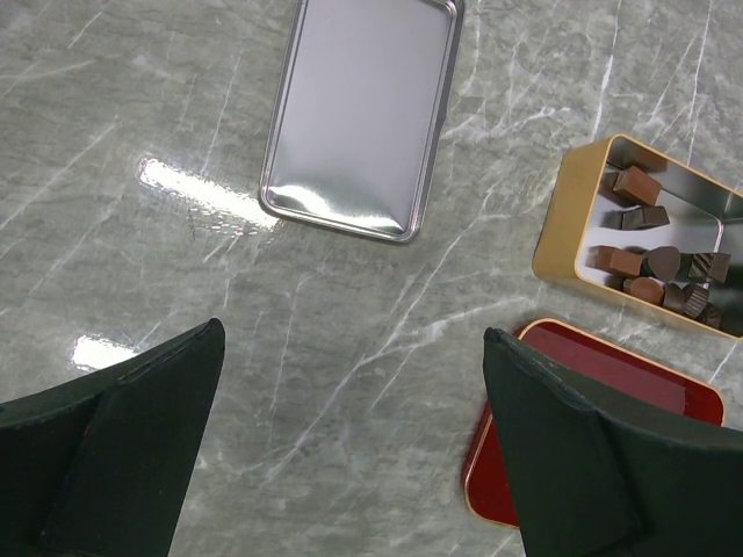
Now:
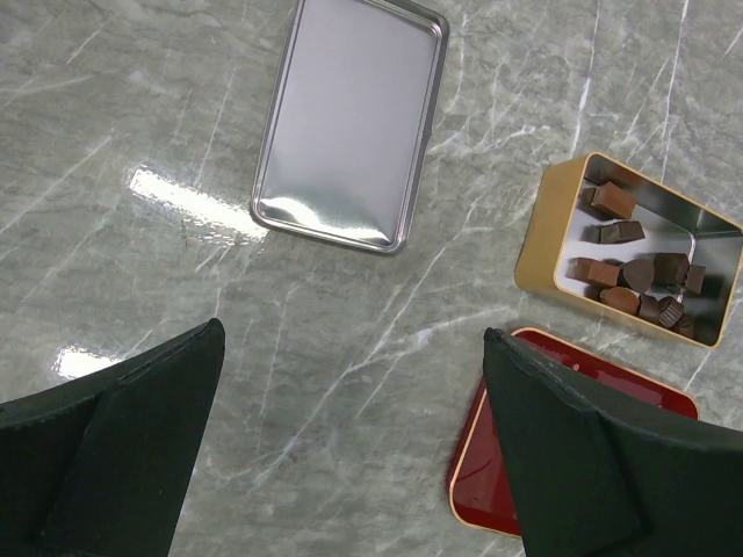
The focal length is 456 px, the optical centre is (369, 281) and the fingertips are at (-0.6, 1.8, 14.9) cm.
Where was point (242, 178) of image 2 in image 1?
[250, 165]
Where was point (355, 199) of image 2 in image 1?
[367, 186]
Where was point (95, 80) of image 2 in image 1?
[98, 65]
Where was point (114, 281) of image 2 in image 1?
[120, 273]
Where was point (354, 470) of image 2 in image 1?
[367, 464]
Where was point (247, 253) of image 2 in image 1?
[256, 243]
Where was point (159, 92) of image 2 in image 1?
[164, 77]
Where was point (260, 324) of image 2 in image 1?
[270, 316]
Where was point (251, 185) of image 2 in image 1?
[259, 172]
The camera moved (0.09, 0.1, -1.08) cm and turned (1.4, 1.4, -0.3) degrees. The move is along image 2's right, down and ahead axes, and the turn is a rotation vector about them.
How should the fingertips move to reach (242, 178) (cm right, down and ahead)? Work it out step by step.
Same point in image 1: (250, 165)
Lens distortion: small
Without the rotation = (250, 165) rotated by (-1.4, -1.4, 0.3) degrees = (239, 175)
Shift in x = 239 − 242 = -3 px, too small to triangulate
Estimated depth ≈ 32.2 cm
Right of the camera = (x − centre x) × depth / focal length = (242 − 369) × 32.2 / 456 = -9.0 cm
Down from the camera = (y − centre y) × depth / focal length = (178 − 281) × 32.2 / 456 = -7.3 cm
From the fingertips = (right, down, depth) − fingertips = (-9.0, -7.3, 32.2) − (-0.6, 1.8, 14.9) = (-8.4, -9.1, 17.3) cm
Between the fingers? no
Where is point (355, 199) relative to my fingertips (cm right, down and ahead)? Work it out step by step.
Same point in image 1: (367, 186)
Lens distortion: small
Without the rotation = (367, 186) rotated by (-1.4, -1.4, 0.3) degrees = (356, 197)
Shift in y = 197 − 199 = -2 px, too small to triangulate
Estimated depth ≈ 34.6 cm
Right of the camera = (x − centre x) × depth / focal length = (355 − 369) × 34.6 / 456 = -1.1 cm
Down from the camera = (y − centre y) × depth / focal length = (199 − 281) × 34.6 / 456 = -6.2 cm
From the fingertips = (right, down, depth) − fingertips = (-1.1, -6.2, 34.6) − (-0.6, 1.8, 14.9) = (-0.5, -8.0, 19.7) cm
Between the fingers? no
